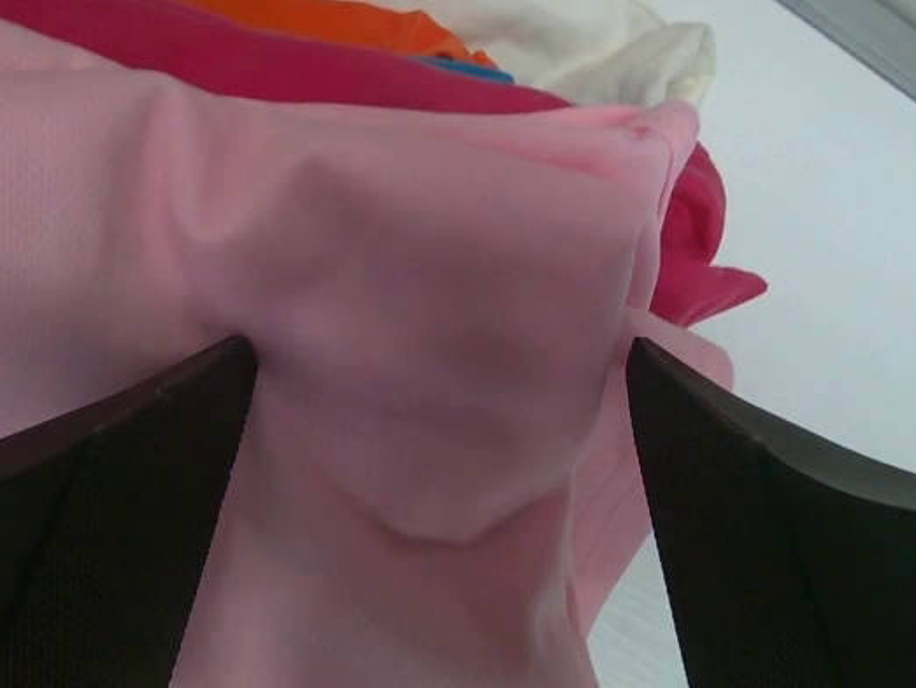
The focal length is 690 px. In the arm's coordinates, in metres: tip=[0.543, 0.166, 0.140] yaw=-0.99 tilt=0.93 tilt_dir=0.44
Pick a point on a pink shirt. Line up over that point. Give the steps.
Pink shirt: pixel (341, 179)
Where the gripper would land: (435, 350)
Error right in the image ≈ -0.020 m
Error up in the image ≈ 0.033 m
Image right, in the arm's axes = (cos(yaw), sin(yaw)) = (cos(-0.99), sin(-0.99)) = (0.549, -0.836)
Image up, in the arm's axes = (-sin(yaw), cos(yaw)) = (0.836, 0.549)
Move = error right · image right + error up · image up = -0.020 · (0.549, -0.836) + 0.033 · (0.836, 0.549) = (0.017, 0.035) m
Target = tip + move = (0.543, 0.166) + (0.017, 0.035) = (0.560, 0.201) m
Distance to move = √(0.017² + 0.035²) = 0.039 m
Lined up to begin with (within 0.02 m)? 0.039 ≥ 0.02, so no
